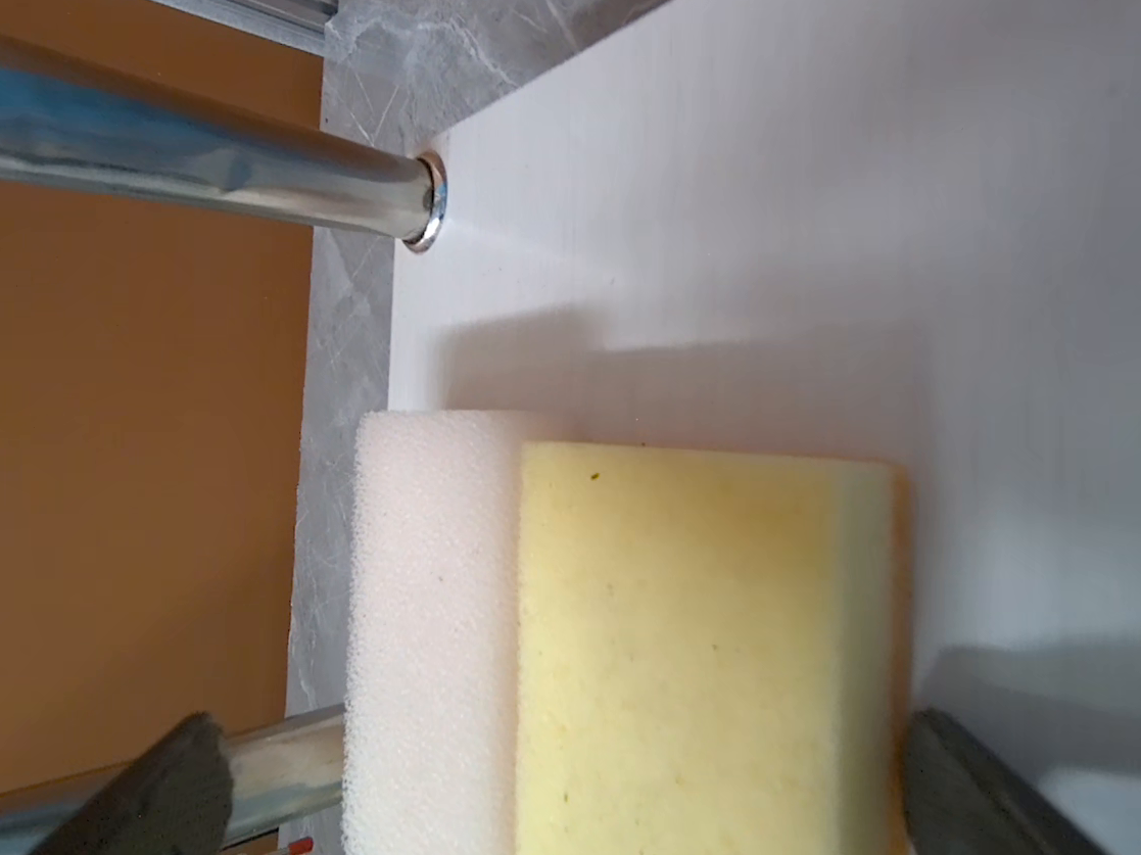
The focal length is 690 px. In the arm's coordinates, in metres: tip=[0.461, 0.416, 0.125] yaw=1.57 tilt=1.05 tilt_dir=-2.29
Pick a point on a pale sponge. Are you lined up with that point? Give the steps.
Pale sponge: at (712, 841)
Going straight down, the gripper lands at: (663, 713)
Gap right in the picture ≈ 0.008 m
Gap up in the picture ≈ -0.014 m
Picture right, in the arm's axes = (cos(yaw), sin(yaw)) = (cos(1.57), sin(1.57)) = (0.001, 1.000)
Picture up, in the arm's axes = (-sin(yaw), cos(yaw)) = (-1.000, 0.001)
Move = gap right · picture right + gap up · picture up = 0.008 · (0.001, 1.000) + (-0.014) · (-1.000, 0.001) = (0.014, 0.008) m
Goal = tip + move = (0.461, 0.416) + (0.014, 0.008) = (0.475, 0.424) m
Distance to move = √(0.014² + 0.008²) = 0.016 m
Lined up (within 0.02 m)? 0.016 < 0.02, so yes
